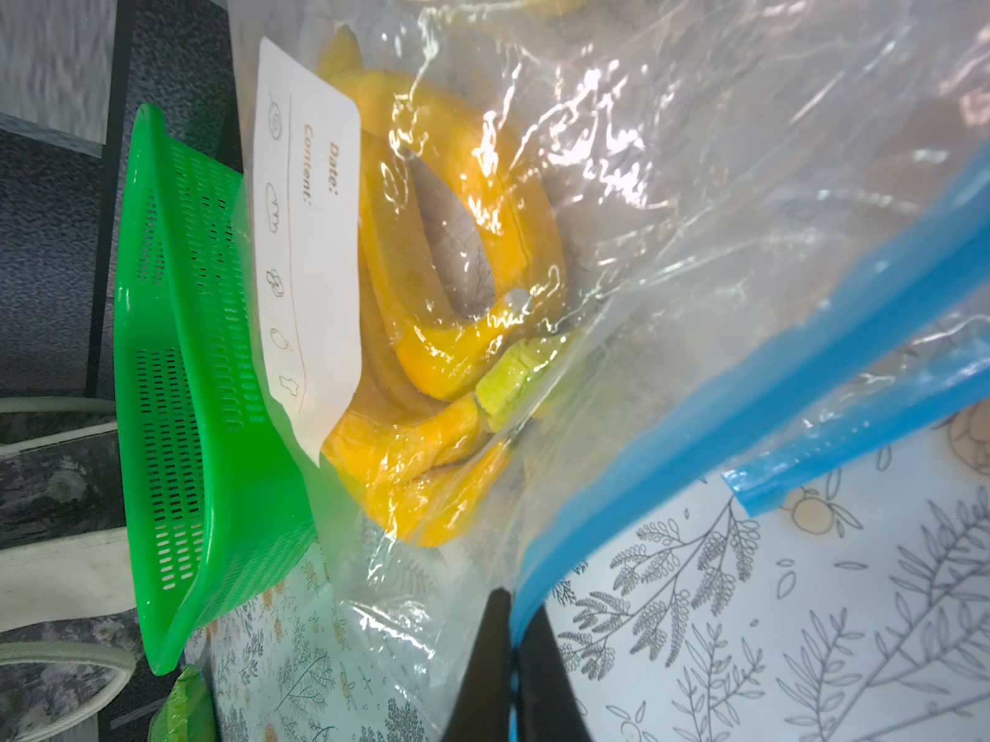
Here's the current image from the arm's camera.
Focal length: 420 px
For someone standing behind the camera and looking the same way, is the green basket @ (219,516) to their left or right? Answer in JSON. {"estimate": "left"}
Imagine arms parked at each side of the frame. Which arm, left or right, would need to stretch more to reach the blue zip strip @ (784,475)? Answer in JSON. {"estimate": "left"}
